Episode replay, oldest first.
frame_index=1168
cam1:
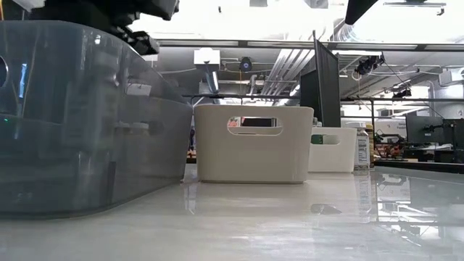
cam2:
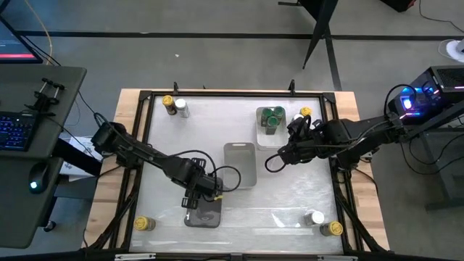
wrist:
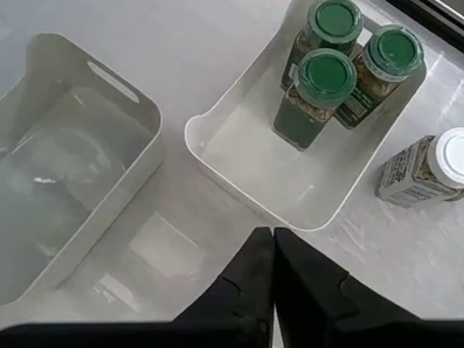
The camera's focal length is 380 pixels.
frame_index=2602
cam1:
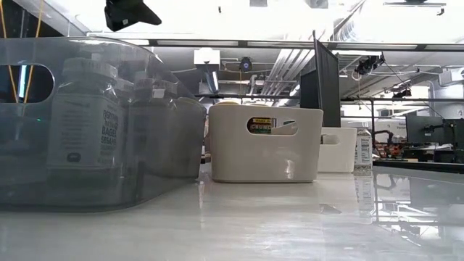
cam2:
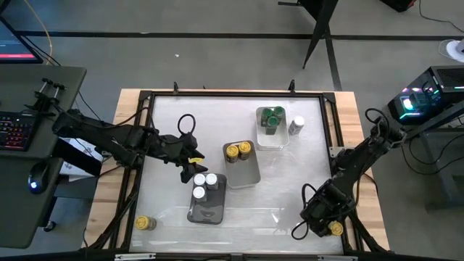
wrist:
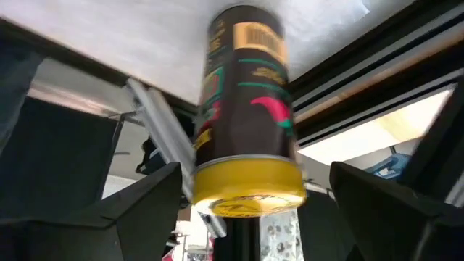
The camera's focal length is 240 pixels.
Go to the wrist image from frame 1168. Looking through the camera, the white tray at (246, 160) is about 0.379 meters away.
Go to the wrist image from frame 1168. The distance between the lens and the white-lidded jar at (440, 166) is 0.277 meters.
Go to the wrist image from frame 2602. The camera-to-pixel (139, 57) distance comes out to 0.176 meters.
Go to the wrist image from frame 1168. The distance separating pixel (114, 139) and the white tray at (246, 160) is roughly 0.132 meters.
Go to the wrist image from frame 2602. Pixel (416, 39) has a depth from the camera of 0.137 meters.
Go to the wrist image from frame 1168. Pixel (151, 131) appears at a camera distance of 0.379 meters.
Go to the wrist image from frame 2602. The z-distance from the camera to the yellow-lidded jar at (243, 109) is 0.099 meters.
